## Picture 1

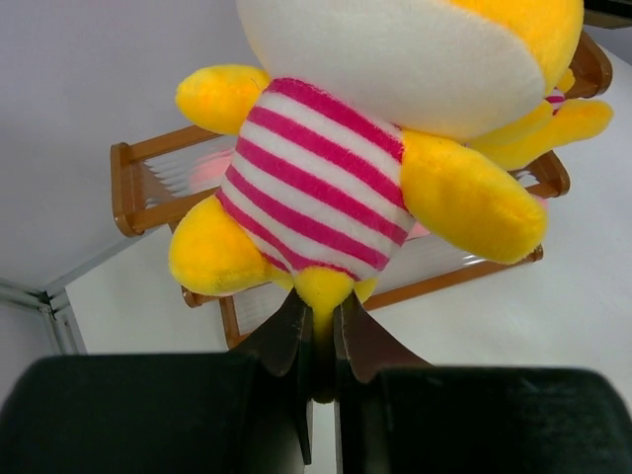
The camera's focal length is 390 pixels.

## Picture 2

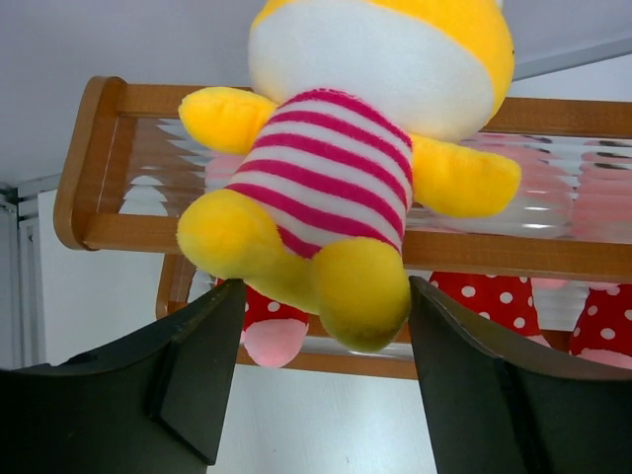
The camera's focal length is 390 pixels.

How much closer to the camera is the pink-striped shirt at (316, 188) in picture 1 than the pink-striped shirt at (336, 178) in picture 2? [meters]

0.026 m

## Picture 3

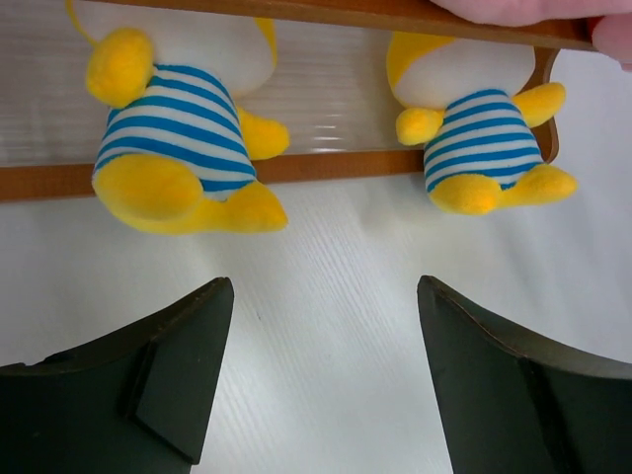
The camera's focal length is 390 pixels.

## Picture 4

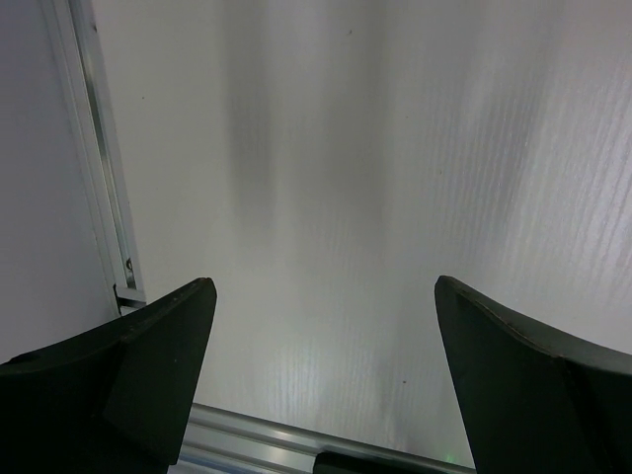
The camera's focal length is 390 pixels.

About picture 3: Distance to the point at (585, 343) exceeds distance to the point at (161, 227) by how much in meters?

0.225 m

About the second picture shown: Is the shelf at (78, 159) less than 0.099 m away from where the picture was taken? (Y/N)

N

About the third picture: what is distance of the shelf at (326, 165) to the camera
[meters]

0.302 m

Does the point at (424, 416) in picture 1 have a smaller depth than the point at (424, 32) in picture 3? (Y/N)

Y

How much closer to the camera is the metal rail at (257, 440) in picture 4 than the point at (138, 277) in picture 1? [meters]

0.375 m

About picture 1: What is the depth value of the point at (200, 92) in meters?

0.144 m

